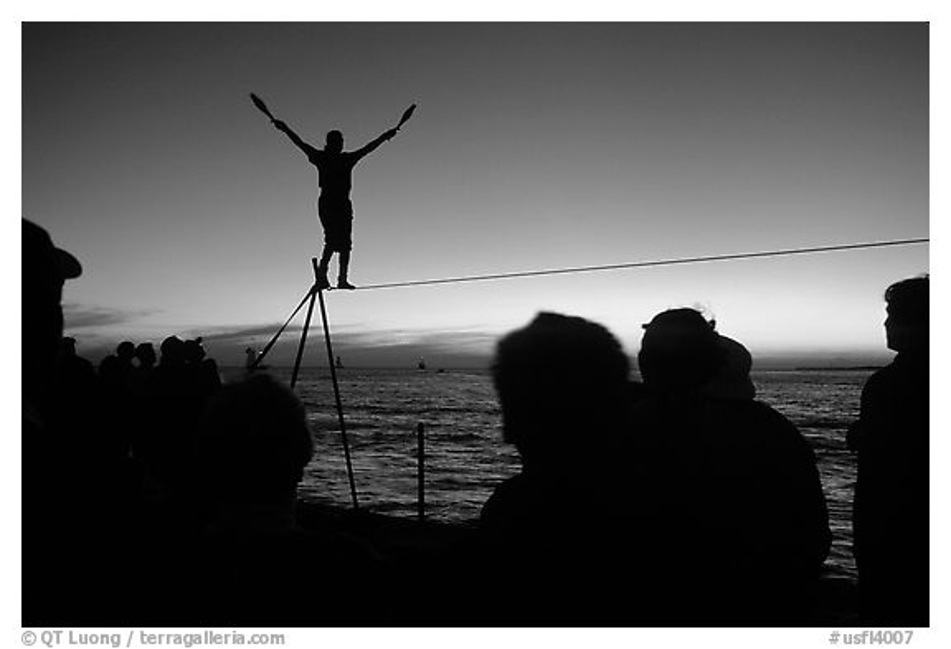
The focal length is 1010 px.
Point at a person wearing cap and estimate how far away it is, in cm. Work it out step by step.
Pixel: (727, 478)
Edge pixels: (671, 309), (783, 623)
Size in the image = sqrt((783 - 671)^2 + (623 - 309)^2) = 333 px
Actual size ≈ 79.9 cm
Distance from the camera = focal length * actual size / size in the image = 1010 * 79.9 / 333 = 242.3 cm
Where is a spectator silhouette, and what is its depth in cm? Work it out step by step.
Pixel: (58, 464)
Edge pixels: (32, 223), (75, 623)
Size in the image = sqrt((75 - 32)^2 + (623 - 223)^2) = 402 px
Actual size ≈ 85.1 cm
Distance from the camera = focal length * actual size / size in the image = 1010 * 85.1 / 402 = 213.8 cm
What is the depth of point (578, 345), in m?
2.015
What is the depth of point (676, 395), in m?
2.479
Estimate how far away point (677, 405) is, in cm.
247.3
